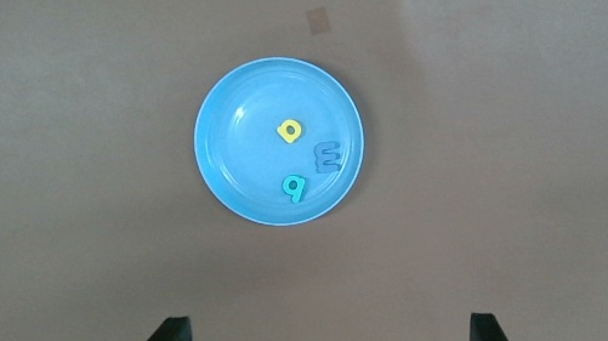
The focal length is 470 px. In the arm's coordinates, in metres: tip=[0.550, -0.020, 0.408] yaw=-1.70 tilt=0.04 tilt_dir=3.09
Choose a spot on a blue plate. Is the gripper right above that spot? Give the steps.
Blue plate: pixel (279, 140)
Going straight down, the gripper lands at: (353, 156)
Error right in the image ≈ -0.089 m
Error up in the image ≈ 0.021 m
Image right, in the arm's axes = (cos(yaw), sin(yaw)) = (cos(-1.70), sin(-1.70)) = (-0.129, -0.992)
Image up, in the arm's axes = (-sin(yaw), cos(yaw)) = (0.992, -0.129)
Move = error right · image right + error up · image up = -0.089 · (-0.129, -0.992) + 0.021 · (0.992, -0.129) = (0.032, 0.086) m
Goal = tip + move = (0.550, -0.020) + (0.032, 0.086) = (0.582, 0.066) m
Length of the move = √(0.032² + 0.086²) = 0.092 m
Lined up (within 0.02 m)? 0.092 ≥ 0.02, so no
